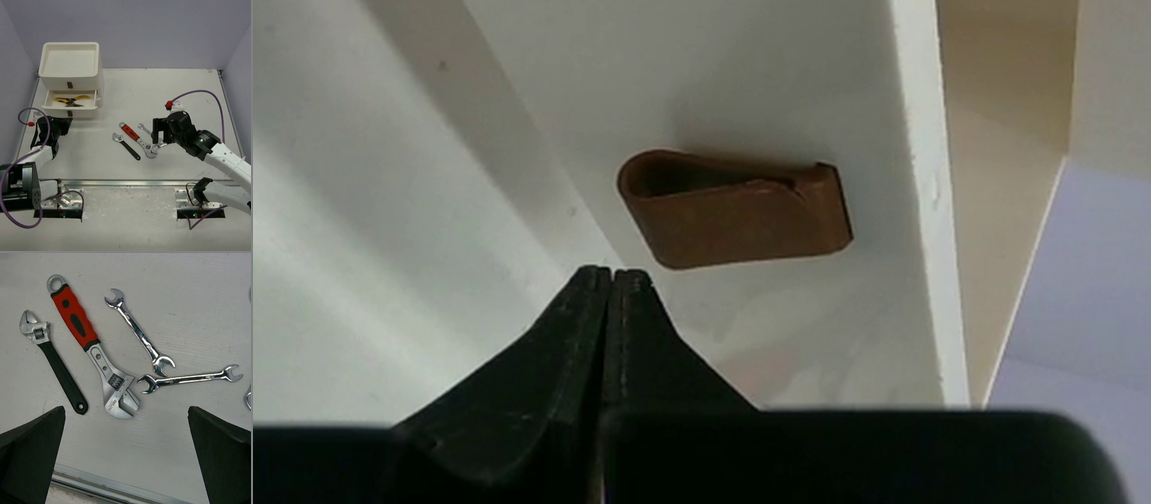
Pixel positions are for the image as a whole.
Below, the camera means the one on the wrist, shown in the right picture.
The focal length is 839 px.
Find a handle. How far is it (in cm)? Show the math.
Pixel: (735, 210)
Opposite edges: (632, 213), (841, 192)
Apparent span = √((841 - 632)² + (213 - 192)²) = 210 px
Actual span ≈ 3.5 cm
Depth = focal length × actual span / apparent span = 839 × 3.5 / 210 = 14.0 cm
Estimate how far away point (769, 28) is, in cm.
11.0
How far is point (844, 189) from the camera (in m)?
0.129
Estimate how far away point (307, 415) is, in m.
0.218
